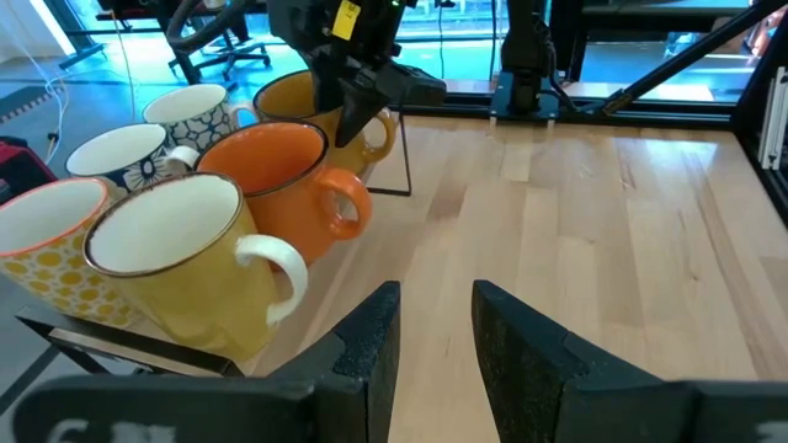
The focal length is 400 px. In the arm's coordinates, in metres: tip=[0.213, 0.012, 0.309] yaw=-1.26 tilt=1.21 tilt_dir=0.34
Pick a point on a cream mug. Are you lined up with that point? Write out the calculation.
Cream mug: pixel (185, 257)
Going straight down, the gripper lands: below the image
Gap right in the image ≈ -0.127 m
Gap up in the image ≈ 0.076 m
Image right, in the arm's axes = (cos(yaw), sin(yaw)) = (cos(-1.26), sin(-1.26)) = (0.306, -0.952)
Image up, in the arm's axes = (-sin(yaw), cos(yaw)) = (0.952, 0.306)
Move = gap right × image right + gap up × image up = -0.127 × (0.306, -0.952) + 0.076 × (0.952, 0.306) = (0.033, 0.144) m
Target = tip + move = (0.213, 0.012) + (0.033, 0.144) = (0.246, 0.156) m
Distance to move = √(0.033² + 0.144²) = 0.148 m
Lined up (within 0.02 m)? 0.148 ≥ 0.02, so no
